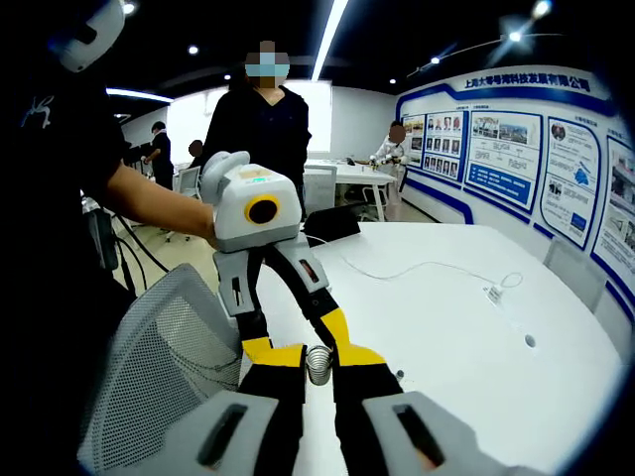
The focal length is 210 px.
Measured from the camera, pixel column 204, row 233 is 22.9 centimeters away.
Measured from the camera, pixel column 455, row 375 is 24.3 centimeters away.
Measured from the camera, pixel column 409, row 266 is 55.0 centimeters away.
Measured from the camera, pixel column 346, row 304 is 41.5 centimeters away.
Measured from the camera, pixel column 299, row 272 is 18.1 centimeters away.
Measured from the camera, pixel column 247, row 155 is 17.4 centimeters away.
